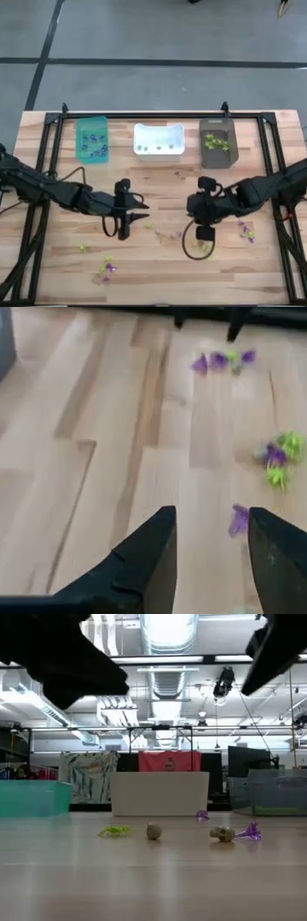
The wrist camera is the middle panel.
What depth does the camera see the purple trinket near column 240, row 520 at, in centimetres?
28.5 centimetres.

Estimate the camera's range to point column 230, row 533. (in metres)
0.276 metres.

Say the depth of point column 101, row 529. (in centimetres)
27.8 centimetres.

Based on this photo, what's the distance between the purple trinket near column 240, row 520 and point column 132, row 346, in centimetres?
28.5 centimetres.

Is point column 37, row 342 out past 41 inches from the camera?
No.

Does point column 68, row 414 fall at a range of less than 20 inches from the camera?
Yes.

